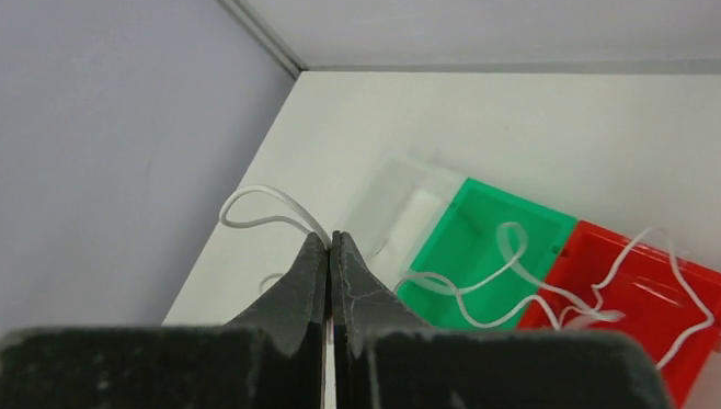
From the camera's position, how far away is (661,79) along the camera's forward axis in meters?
0.534

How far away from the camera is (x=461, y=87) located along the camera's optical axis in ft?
2.222

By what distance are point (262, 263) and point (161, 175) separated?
237mm

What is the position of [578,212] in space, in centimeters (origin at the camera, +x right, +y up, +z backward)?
(22.9, -0.8, -51.4)

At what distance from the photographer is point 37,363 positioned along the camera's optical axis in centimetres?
3.2

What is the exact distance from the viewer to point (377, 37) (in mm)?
738

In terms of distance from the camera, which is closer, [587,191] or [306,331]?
[306,331]

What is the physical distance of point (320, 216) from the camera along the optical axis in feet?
2.318

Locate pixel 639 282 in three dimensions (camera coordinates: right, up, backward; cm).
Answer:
(25.4, -7.1, -44.8)

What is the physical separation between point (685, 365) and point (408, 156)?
0.404 meters

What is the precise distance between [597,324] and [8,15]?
2.505 ft

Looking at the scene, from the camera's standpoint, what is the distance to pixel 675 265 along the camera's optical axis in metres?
0.375

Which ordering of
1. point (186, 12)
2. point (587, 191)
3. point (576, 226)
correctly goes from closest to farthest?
point (576, 226) < point (587, 191) < point (186, 12)

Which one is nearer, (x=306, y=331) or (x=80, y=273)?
(x=306, y=331)

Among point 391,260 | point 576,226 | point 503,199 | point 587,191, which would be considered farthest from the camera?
point 391,260

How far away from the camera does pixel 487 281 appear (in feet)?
1.718

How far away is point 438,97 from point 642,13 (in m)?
0.266

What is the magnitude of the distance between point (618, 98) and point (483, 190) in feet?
0.681

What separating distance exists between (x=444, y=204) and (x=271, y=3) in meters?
0.453

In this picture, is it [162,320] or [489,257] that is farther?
[162,320]

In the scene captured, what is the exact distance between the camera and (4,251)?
62.4 cm

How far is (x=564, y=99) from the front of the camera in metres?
0.583

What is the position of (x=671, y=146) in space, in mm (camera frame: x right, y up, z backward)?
(316, 60, -496)
